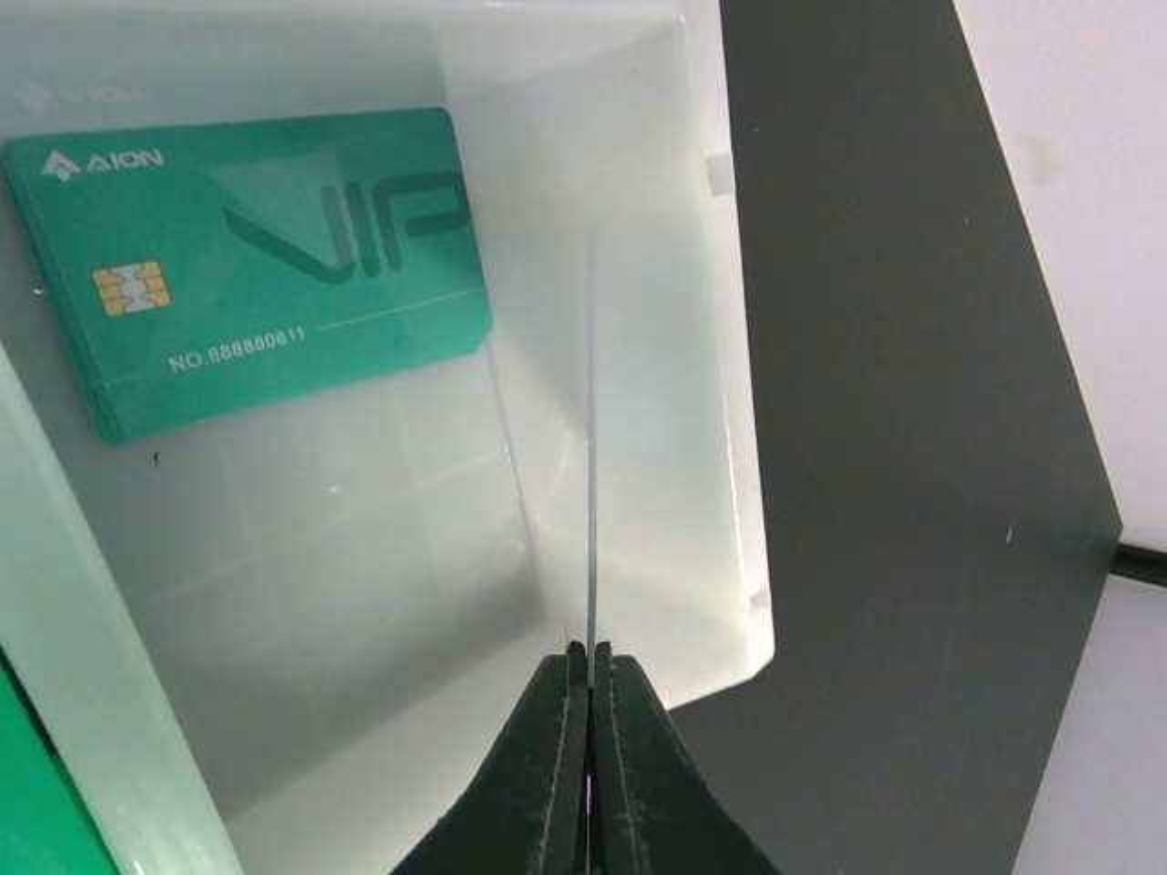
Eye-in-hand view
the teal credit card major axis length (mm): 88
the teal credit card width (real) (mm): 55
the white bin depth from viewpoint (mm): 174
